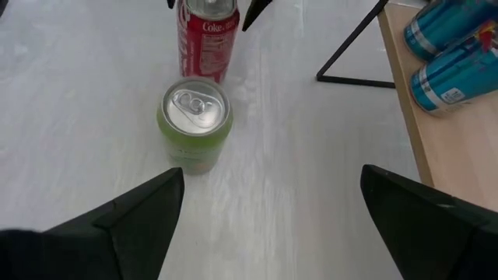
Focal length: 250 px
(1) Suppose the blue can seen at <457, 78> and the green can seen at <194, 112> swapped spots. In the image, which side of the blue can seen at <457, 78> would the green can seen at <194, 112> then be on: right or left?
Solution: right
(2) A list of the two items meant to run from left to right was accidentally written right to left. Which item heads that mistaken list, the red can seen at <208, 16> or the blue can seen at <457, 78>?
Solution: the blue can
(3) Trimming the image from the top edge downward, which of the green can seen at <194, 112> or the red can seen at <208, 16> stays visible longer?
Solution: the green can
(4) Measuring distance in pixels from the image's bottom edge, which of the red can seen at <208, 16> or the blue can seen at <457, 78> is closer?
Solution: the blue can
